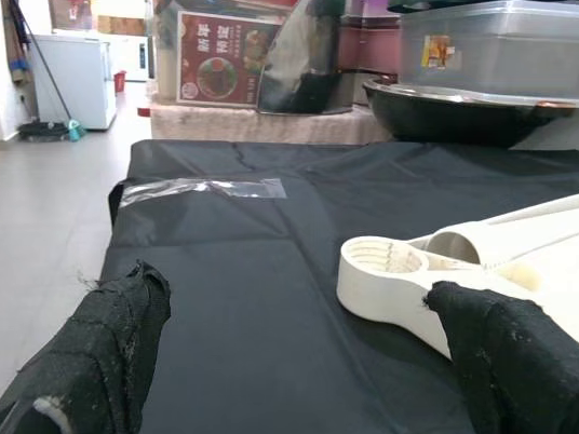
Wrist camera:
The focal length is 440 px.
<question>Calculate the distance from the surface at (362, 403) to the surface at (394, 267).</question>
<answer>Roughly 10.9 centimeters.</answer>
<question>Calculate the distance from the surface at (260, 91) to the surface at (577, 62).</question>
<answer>Roughly 59.5 centimeters.</answer>
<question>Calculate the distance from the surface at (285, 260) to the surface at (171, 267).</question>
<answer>Roughly 8.8 centimeters.</answer>
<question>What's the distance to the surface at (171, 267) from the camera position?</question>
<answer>Roughly 32.3 centimeters.</answer>
